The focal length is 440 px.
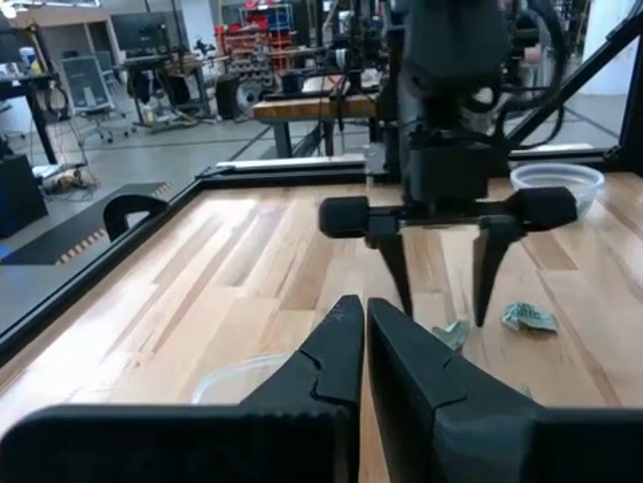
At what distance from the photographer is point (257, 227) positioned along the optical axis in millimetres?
635

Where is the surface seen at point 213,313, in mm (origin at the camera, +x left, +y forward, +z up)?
(111, 450, -74)

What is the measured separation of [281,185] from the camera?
785 millimetres

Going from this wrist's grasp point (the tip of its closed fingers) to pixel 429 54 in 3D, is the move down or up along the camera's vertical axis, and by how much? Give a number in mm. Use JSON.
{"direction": "up", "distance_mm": 139}

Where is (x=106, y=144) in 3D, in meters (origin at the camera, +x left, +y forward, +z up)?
(2.218, 4.500, 1.002)

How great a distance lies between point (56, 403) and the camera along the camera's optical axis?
0.355m

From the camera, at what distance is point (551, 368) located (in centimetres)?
32.9

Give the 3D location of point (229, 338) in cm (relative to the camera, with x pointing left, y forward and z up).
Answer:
(8.6, 41.0, -9.2)

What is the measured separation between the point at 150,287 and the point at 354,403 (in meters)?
0.492

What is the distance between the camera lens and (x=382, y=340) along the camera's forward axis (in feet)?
0.273

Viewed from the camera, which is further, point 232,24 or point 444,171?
point 232,24

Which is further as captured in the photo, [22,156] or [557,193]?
[22,156]

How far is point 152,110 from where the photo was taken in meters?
4.584

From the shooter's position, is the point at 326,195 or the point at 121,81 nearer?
the point at 326,195

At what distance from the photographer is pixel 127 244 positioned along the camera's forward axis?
1.953ft

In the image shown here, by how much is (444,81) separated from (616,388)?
0.248m

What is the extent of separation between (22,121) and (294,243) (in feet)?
13.669

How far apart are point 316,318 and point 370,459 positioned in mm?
167

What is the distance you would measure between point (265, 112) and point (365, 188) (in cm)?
79.5

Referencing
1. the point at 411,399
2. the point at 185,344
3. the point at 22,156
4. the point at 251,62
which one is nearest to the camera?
the point at 411,399

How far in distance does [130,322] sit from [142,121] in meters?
4.615

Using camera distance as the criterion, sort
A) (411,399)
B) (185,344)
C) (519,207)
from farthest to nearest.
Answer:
(185,344)
(519,207)
(411,399)

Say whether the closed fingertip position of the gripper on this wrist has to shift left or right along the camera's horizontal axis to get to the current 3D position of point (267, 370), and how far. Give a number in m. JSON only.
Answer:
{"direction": "left", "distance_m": 0.058}

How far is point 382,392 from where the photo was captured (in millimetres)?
84

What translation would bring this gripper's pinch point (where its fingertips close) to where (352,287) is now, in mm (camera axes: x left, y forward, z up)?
(-22, 357, -30)

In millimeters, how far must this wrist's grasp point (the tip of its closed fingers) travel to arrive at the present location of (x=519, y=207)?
262

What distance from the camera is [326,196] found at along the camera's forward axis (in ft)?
2.367
